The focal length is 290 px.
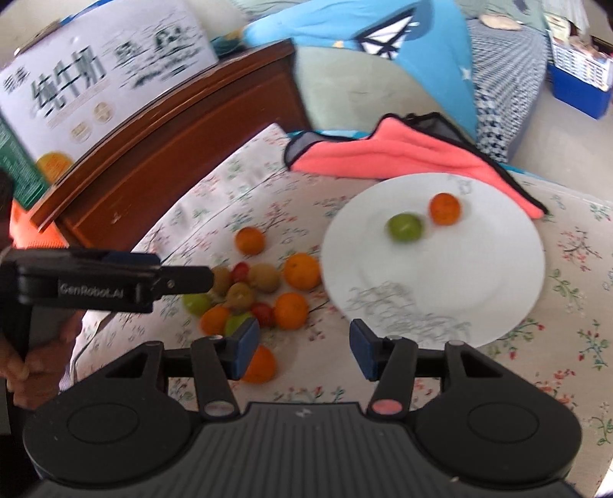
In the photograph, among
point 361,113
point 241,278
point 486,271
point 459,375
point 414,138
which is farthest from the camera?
point 361,113

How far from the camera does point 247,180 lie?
16.25 inches

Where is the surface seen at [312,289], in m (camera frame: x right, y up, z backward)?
(0.008, -0.028, -0.253)

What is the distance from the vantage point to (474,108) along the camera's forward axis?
0.29 meters

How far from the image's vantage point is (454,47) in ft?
0.78

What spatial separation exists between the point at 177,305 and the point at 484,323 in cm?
29.7

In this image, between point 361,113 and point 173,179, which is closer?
point 173,179

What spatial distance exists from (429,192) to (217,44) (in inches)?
24.19

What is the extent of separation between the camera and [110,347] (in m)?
0.29

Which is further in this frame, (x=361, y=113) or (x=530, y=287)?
(x=361, y=113)

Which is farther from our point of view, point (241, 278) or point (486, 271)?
point (241, 278)

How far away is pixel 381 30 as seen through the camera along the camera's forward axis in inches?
10.81

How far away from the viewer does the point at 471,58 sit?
247 millimetres

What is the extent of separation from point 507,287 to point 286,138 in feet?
1.30

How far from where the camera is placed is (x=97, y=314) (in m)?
0.32

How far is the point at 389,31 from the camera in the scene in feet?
0.89

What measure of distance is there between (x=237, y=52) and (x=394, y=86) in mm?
364

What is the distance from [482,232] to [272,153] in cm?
33.6

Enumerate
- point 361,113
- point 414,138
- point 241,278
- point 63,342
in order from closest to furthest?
1. point 63,342
2. point 241,278
3. point 414,138
4. point 361,113

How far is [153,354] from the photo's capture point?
0.07m

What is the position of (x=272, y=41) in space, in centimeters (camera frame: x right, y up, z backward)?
(-5.4, 39.5, -40.9)

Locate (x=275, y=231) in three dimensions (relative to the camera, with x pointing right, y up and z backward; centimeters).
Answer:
(-3.1, 3.0, -32.1)

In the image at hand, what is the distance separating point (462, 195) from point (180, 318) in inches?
12.82
